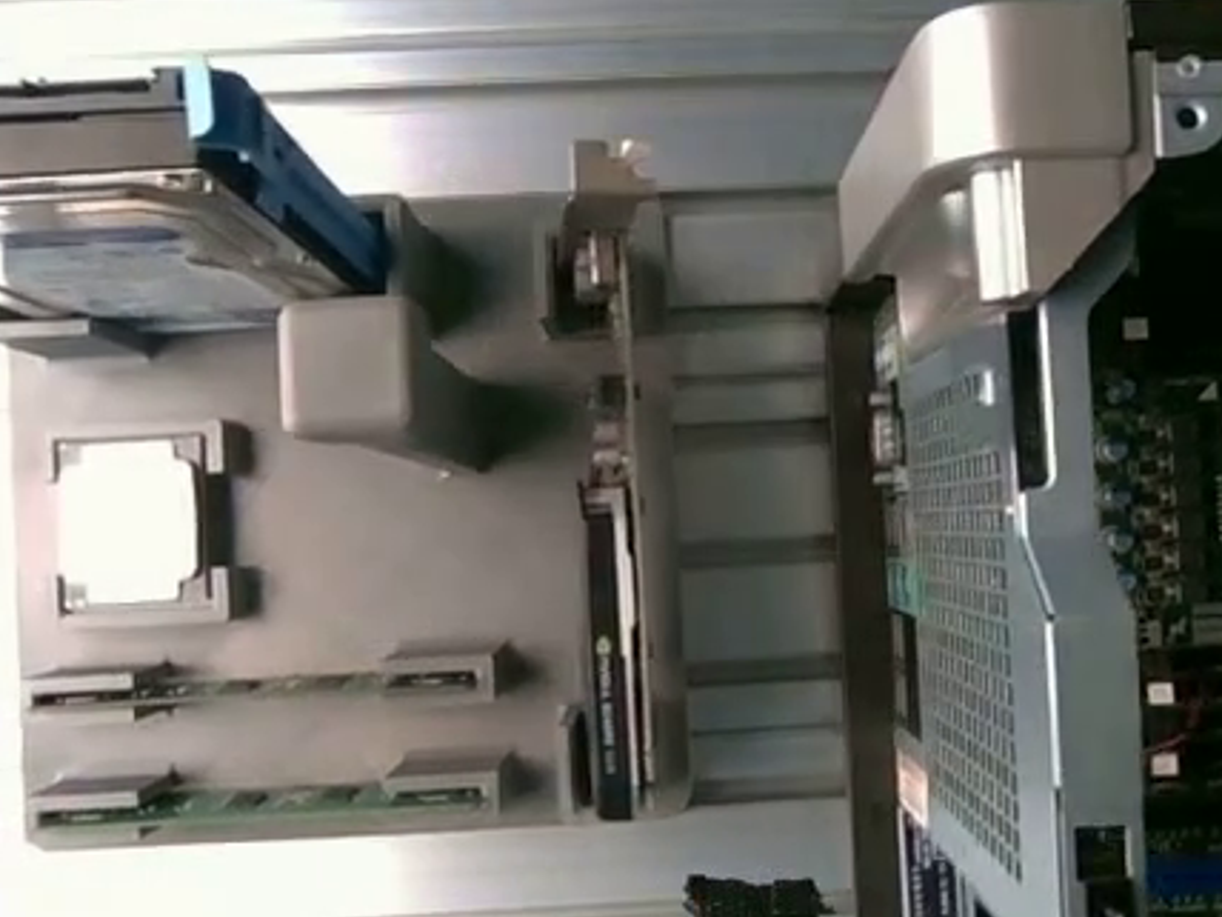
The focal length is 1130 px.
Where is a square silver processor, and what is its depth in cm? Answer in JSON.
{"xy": [138, 492], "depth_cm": 35.4}
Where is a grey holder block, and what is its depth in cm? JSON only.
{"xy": [366, 378], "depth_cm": 23.4}
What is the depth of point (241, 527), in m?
0.37
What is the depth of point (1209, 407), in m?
0.36
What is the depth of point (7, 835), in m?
0.37
